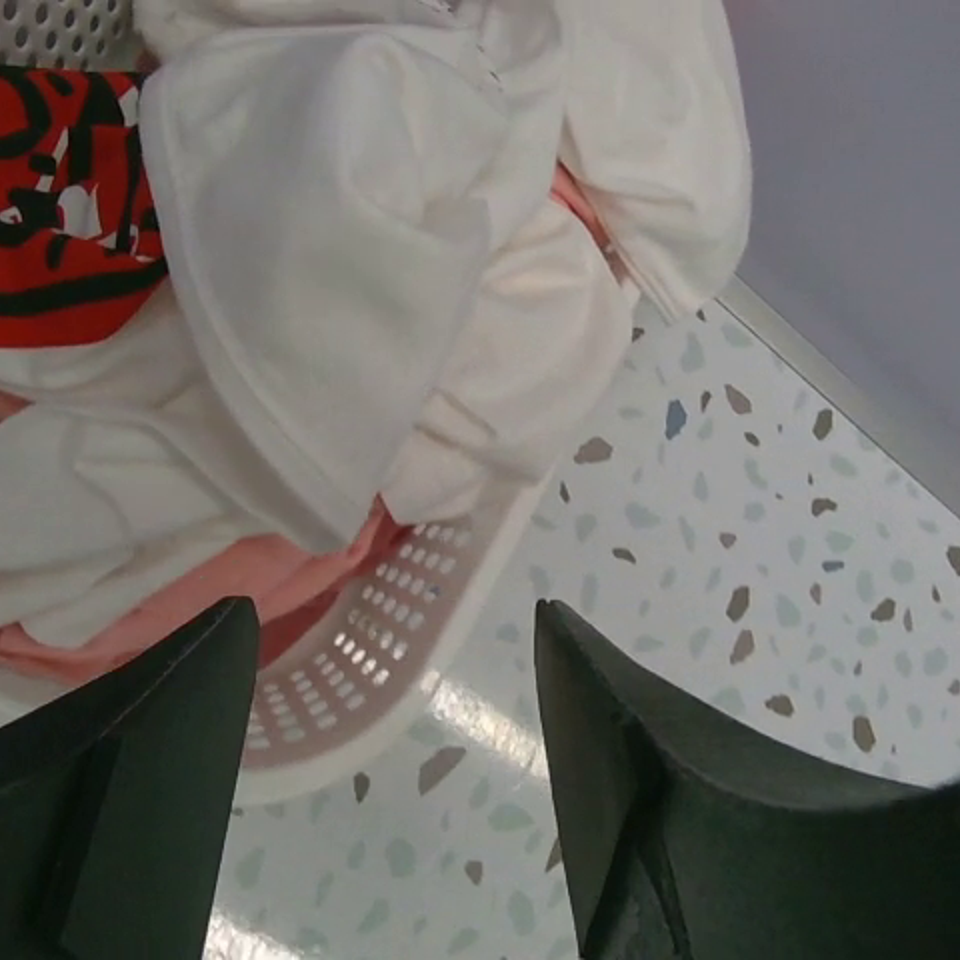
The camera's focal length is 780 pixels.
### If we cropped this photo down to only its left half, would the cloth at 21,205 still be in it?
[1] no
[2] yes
2

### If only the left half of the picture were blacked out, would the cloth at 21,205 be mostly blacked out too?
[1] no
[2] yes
2

